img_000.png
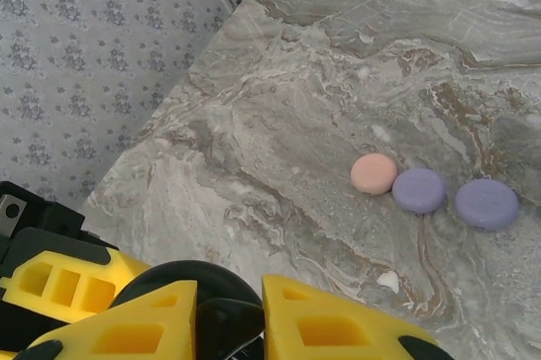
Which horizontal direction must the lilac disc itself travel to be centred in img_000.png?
Left
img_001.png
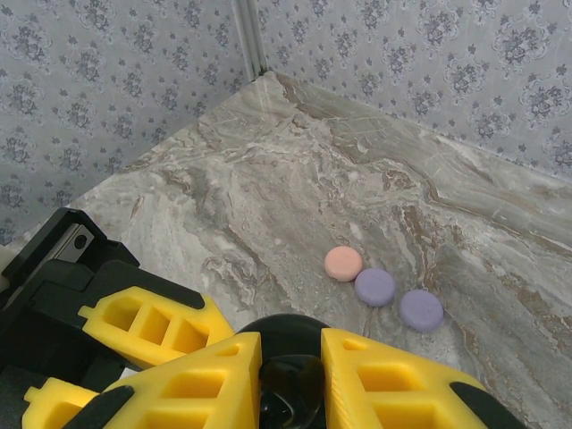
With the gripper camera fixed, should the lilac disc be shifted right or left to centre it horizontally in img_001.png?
Left
